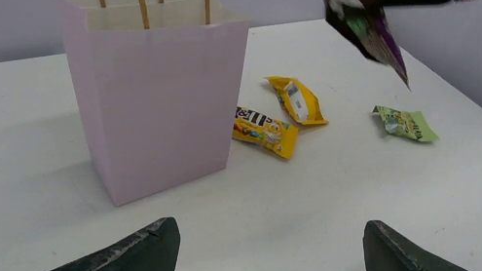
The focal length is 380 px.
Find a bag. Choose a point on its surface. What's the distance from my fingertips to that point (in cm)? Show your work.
Where the fingertips would meet: pixel (268, 228), depth: about 14.9 cm
Bag: pixel (157, 73), depth: about 35.1 cm
Forward = object depth - fingertip depth = 35.1 - 14.9 = 20.2 cm
Right of the fingertips: about -11.0 cm
Down from the fingertips: about -11.9 cm
Straight-line distance = sqrt(forward^2 + right^2 + down^2) = sqrt(20.2^2 + (-11.0)^2 + (-11.9)^2) = 25.9 cm
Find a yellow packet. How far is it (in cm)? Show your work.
Location: (295, 97)
Edge pixels: (285, 110), (309, 89)
Size in the image = sqrt((309 - 285)^2 + (110 - 89)^2) = 32 px
True size: about 5.1 cm
Depth = focal length * true size / size in the image = 380 * 5.1 / 32 = 60.6 cm
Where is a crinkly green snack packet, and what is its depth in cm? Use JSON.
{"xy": [410, 125], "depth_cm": 65.7}
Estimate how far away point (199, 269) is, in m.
0.41
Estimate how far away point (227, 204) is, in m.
0.48
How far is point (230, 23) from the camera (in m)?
0.36
